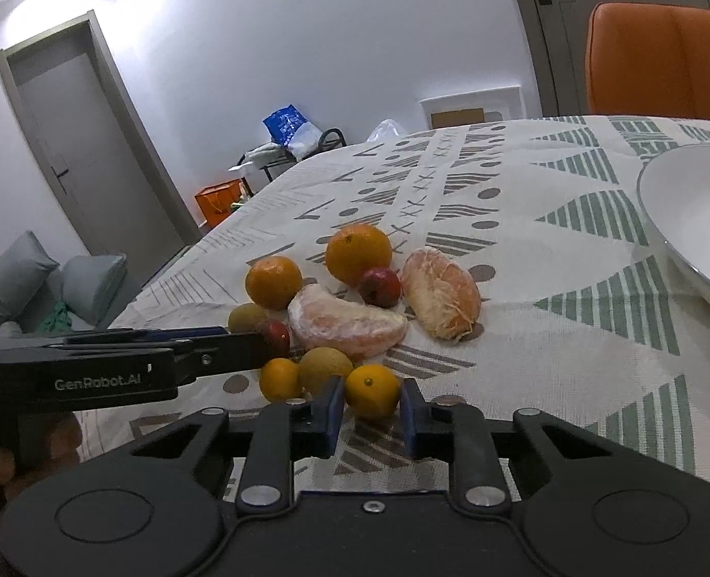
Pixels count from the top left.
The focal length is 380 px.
Q1. Estimate the distance between the camera and pixel column 634, row 39. Use centimeters. A rough figure will do.
A1. About 41 cm from the camera.

Q2. What's the 3D distance pixel column 159, row 309 to pixel column 198, row 247? Use centimeters. A rough figure will do.
A2. About 11 cm apart.

Q3. Need depth of pixel column 159, row 309 from the camera. Use centimeters. A rough figure will do.
A3. I'd say 33 cm.

Q4. Which one is closer up, pixel column 301, row 170 or pixel column 469, row 313?
A4. Pixel column 469, row 313 is closer.

Q5. What depth does the camera see pixel column 299, row 256 at? Use centimeters. A rough figure will do.
A5. Roughly 30 cm.

Q6. Estimate the camera's range to pixel column 198, row 247. Use centimeters. A rough figure will do.
A6. Looks like 43 cm.

Q7. In this photo, does pixel column 142, row 224 lie less than 100 cm from the point the shot was taken from?
A7. no

